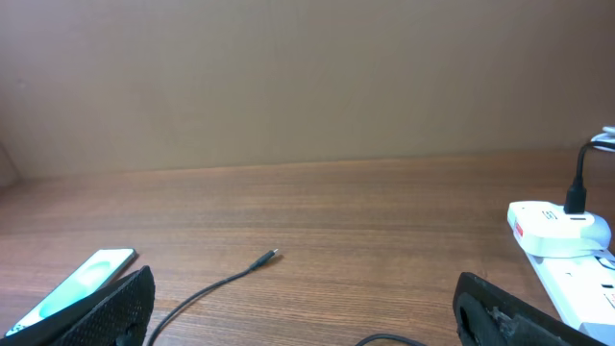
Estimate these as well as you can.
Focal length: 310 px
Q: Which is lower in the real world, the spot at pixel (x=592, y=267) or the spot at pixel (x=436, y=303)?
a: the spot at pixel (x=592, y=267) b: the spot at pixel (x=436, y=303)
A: b
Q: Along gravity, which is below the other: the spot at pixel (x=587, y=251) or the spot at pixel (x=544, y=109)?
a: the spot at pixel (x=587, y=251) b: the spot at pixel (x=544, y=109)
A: a
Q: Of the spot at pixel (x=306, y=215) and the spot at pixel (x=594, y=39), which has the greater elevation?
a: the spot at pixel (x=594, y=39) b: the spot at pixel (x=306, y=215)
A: a
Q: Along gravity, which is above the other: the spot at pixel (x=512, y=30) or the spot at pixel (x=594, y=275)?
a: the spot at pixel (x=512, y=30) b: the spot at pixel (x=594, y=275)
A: a
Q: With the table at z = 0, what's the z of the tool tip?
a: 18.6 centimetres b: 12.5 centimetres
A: a
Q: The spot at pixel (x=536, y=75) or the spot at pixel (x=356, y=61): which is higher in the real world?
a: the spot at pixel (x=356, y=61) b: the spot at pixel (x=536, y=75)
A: a
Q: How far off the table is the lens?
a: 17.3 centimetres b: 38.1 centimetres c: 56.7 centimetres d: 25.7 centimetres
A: d
